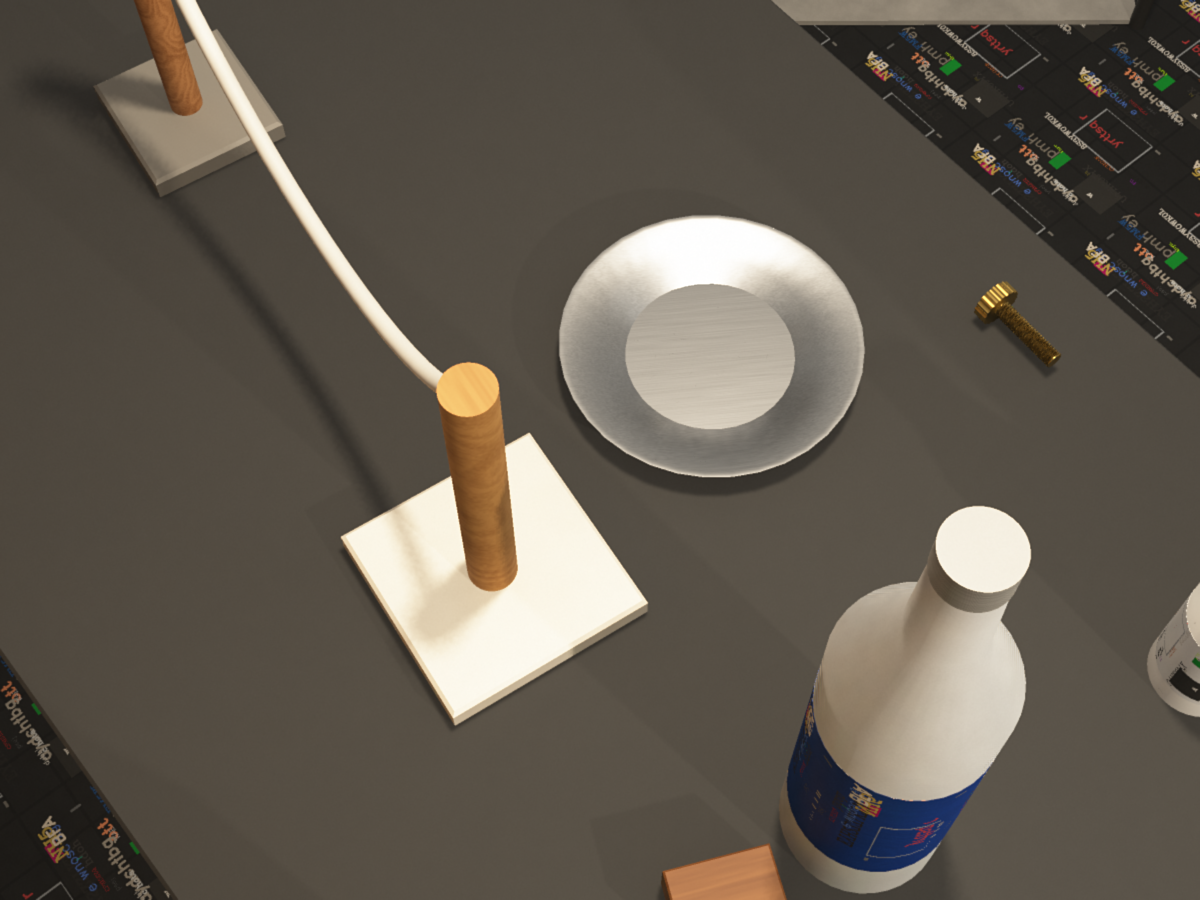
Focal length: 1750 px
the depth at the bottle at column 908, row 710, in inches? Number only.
24.5
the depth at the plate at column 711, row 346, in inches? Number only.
36.8
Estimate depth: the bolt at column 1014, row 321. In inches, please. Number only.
36.6
